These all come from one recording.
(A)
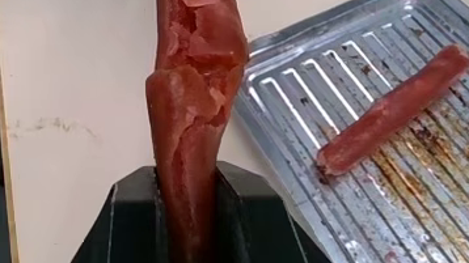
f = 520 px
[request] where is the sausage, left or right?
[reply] right
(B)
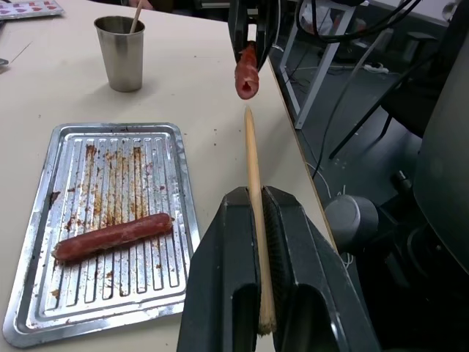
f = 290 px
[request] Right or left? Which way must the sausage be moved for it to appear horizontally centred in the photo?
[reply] right
